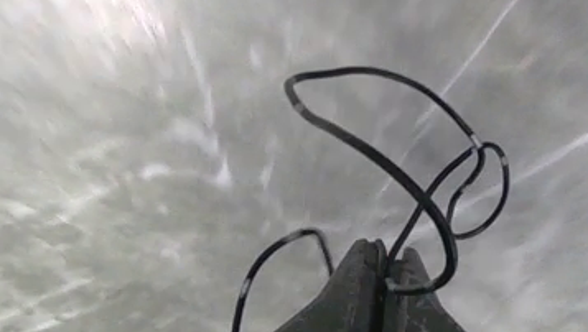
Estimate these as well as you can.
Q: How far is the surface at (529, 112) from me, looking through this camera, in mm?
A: Approximately 201 mm.
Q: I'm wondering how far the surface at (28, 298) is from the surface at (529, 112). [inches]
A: Approximately 6.3 in.
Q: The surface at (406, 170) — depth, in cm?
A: Approximately 21.0 cm.
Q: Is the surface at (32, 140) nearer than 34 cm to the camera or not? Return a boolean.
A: True
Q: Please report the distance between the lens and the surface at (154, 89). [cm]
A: Approximately 20.0 cm.
